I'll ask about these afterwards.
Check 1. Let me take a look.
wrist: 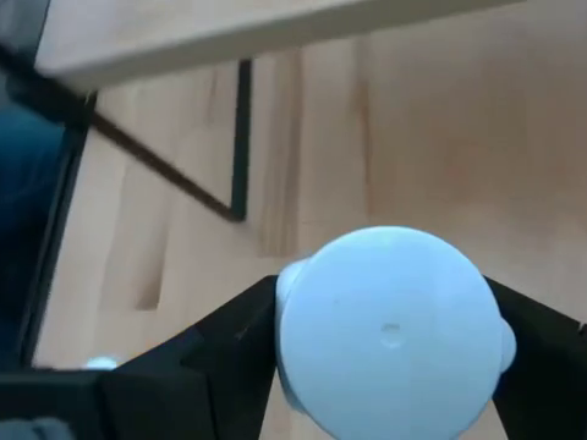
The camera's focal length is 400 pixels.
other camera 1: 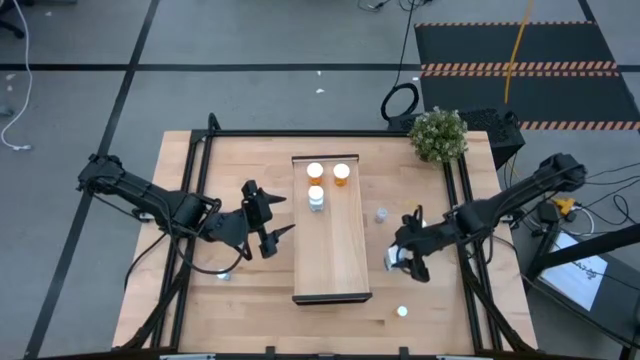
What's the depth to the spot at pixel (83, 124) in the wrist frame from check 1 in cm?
15.4
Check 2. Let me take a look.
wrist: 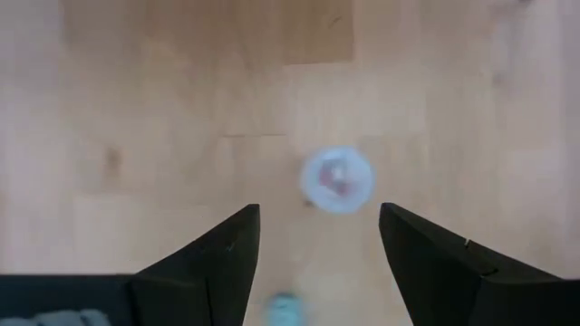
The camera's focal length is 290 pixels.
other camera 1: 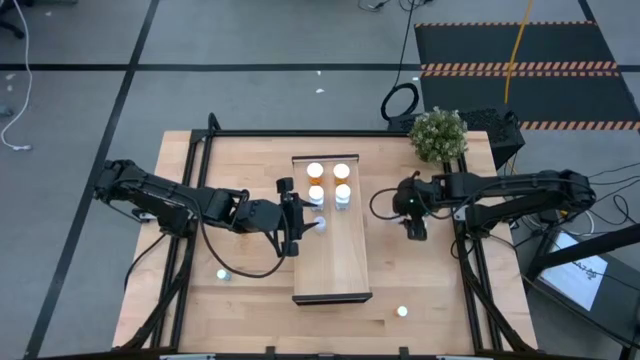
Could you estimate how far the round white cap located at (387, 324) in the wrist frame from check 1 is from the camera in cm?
6.5
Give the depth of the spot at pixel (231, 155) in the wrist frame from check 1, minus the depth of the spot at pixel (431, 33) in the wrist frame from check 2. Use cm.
8.8
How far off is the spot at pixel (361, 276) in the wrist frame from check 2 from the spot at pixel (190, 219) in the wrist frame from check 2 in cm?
11.5
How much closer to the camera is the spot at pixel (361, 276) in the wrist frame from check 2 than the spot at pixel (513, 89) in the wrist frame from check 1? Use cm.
4.2
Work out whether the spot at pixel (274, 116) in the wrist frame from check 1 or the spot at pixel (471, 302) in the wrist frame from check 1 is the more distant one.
spot at pixel (274, 116) in the wrist frame from check 1
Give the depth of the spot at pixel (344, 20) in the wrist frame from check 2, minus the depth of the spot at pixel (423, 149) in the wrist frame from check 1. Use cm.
-4.3
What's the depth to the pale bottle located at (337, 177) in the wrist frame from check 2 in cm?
18.9
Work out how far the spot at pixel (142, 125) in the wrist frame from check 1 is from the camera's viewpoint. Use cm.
31.8
